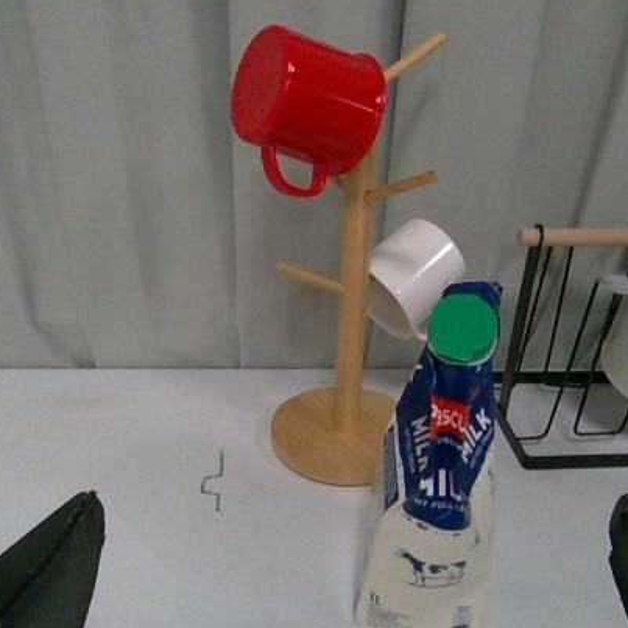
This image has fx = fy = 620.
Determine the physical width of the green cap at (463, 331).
Roughly 3.0 centimeters.
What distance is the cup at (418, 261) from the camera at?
Roughly 45.6 centimeters.
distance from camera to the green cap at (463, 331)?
Roughly 27.5 centimeters.
